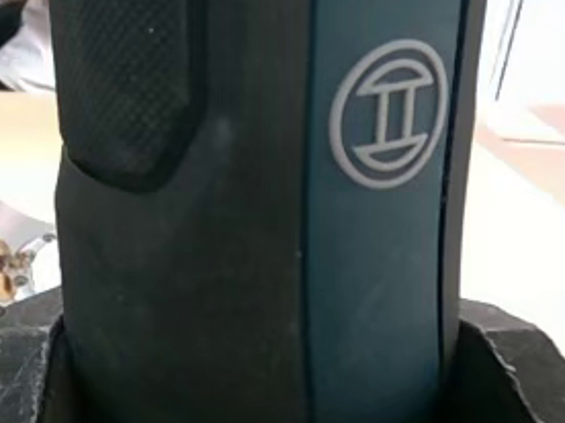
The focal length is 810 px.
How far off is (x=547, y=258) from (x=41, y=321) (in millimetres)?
425

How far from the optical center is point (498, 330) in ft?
0.252

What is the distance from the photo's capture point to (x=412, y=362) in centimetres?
7.2

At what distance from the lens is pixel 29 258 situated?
0.823 ft

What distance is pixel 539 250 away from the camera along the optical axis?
0.475 meters

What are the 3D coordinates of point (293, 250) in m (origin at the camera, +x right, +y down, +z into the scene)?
(0.001, 0.003, 0.062)

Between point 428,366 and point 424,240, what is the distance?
0.013m

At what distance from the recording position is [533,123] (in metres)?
0.703

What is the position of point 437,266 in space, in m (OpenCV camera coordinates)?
(0.013, 0.005, 0.070)

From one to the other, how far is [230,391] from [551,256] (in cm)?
43.0

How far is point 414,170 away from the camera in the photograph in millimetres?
65

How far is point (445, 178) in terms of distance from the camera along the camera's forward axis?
6.7 cm

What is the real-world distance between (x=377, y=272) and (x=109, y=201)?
22 mm

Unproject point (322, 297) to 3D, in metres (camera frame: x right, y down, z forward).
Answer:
(0.003, 0.007, 0.064)

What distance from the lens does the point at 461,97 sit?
0.214ft

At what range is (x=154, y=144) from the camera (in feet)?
0.199

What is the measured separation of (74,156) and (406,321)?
31 mm
